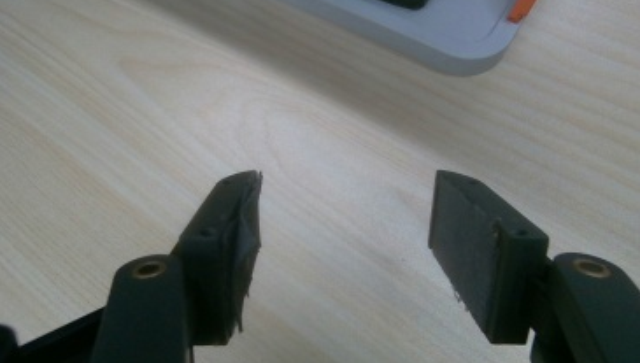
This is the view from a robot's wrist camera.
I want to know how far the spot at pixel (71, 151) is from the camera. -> 0.18 m.
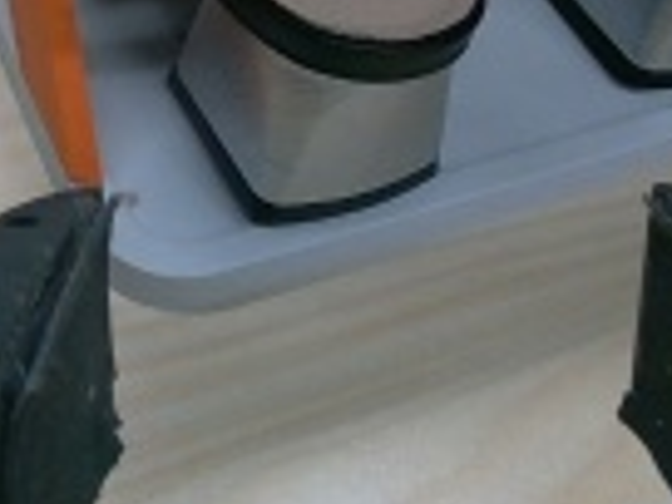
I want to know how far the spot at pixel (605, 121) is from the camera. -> 0.28 m.
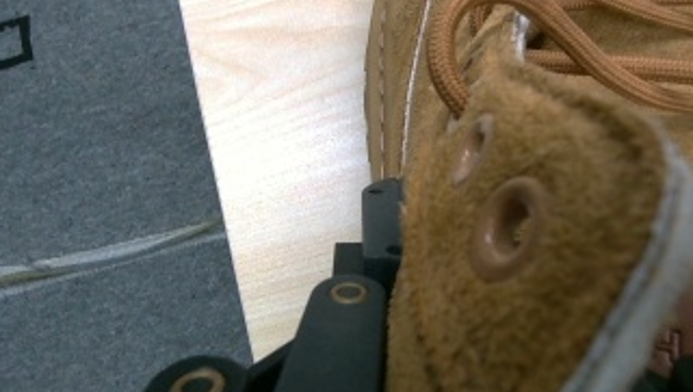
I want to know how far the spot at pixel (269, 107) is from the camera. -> 0.19 m.
